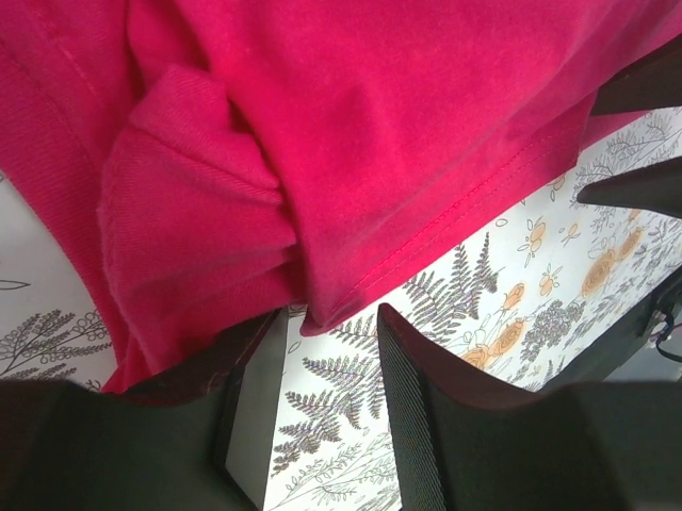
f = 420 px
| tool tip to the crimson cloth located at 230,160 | 0.073 metres. |
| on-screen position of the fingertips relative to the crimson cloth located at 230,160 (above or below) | Below. |
